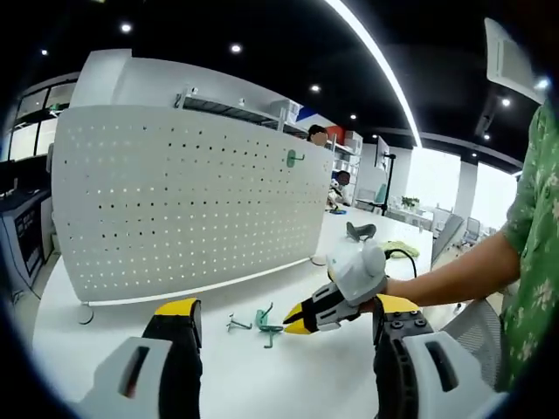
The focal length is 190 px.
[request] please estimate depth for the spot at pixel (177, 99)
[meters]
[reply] 1.928
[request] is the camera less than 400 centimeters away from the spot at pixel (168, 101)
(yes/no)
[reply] yes
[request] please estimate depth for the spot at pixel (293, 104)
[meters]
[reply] 2.751
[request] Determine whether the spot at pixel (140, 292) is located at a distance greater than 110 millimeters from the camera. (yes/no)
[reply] yes
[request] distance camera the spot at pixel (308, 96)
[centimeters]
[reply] 346.2
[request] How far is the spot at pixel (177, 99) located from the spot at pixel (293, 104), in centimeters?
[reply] 187.1
